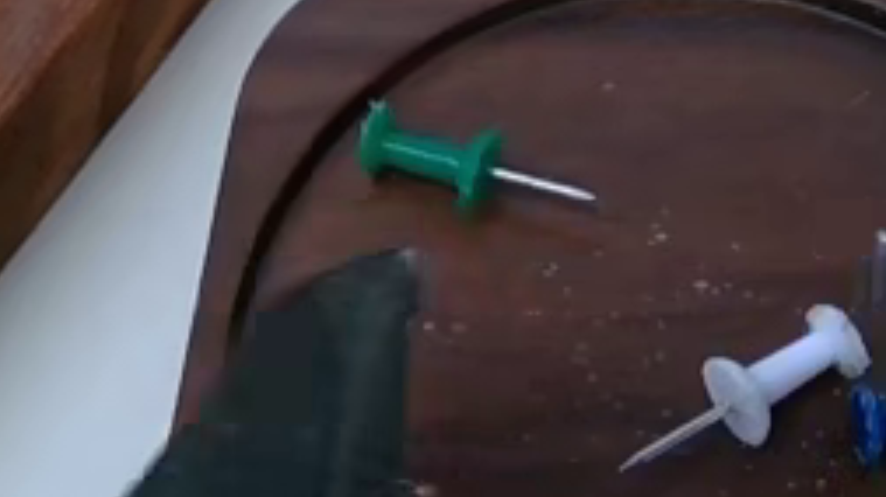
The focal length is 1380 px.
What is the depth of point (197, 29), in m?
0.149
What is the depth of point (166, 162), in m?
0.139
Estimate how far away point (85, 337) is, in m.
0.129
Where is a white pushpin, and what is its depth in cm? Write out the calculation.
Pixel: (740, 390)
Edges: (648, 460), (850, 321)
Apparent size = sqrt((850 - 648)^2 + (460 - 321)^2) = 245 px
True size ≈ 2.2 cm
Depth = focal length * true size / apparent size = 1380 * 2.2 / 245 = 12.4 cm
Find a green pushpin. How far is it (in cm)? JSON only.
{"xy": [471, 169], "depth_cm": 12.7}
